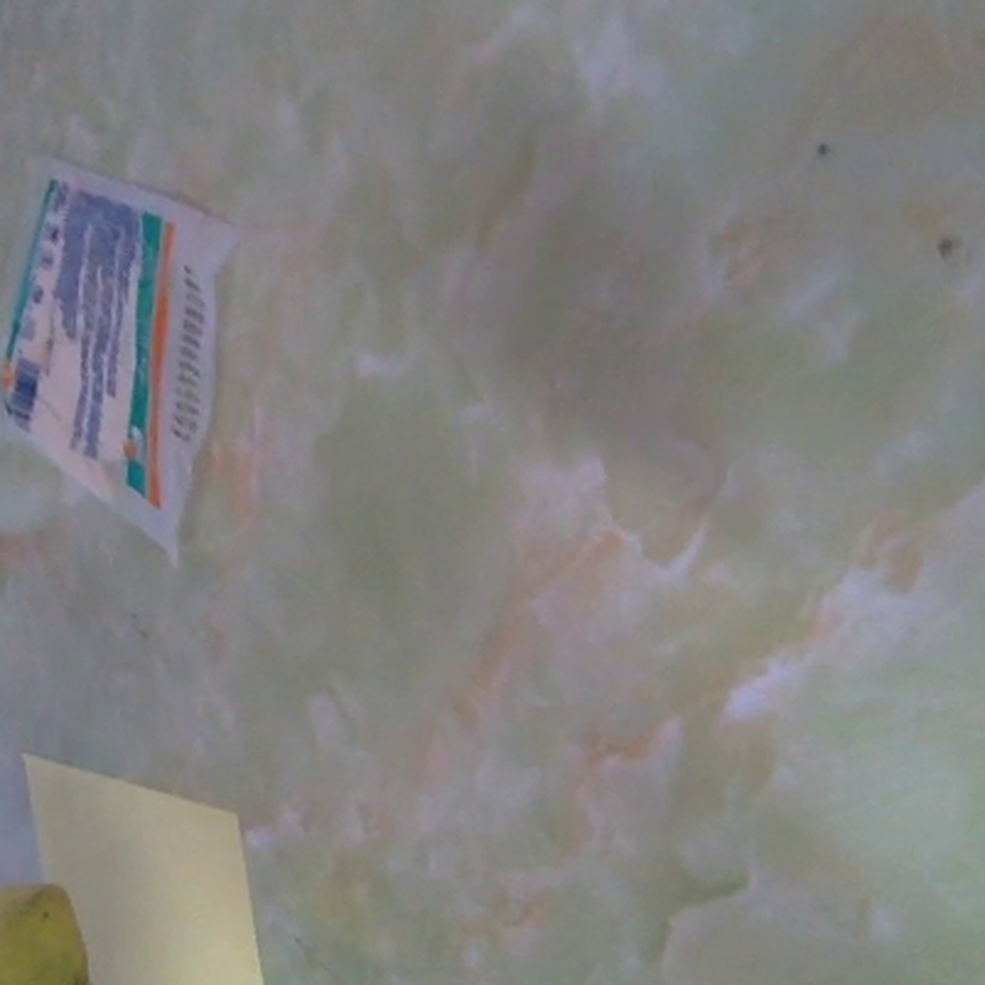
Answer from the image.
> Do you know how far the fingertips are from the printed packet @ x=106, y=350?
About 9.9 inches.
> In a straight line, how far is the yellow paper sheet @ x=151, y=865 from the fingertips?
Close to 11.0 inches.
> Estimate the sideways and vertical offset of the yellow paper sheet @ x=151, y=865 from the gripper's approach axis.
It's 5.3 inches to the left and 6.5 inches down.
